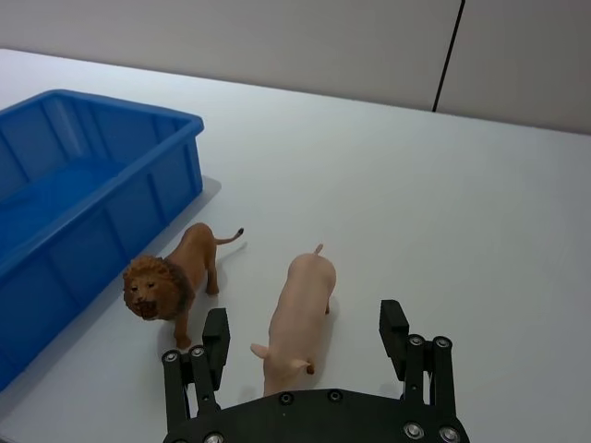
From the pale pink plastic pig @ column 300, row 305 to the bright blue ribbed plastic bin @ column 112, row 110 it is 0.27 metres.
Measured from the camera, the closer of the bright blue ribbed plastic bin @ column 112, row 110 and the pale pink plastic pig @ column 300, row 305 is the pale pink plastic pig.
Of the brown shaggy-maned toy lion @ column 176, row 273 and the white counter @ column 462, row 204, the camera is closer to the brown shaggy-maned toy lion.
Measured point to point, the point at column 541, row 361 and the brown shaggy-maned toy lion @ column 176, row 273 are 0.23 metres apart.
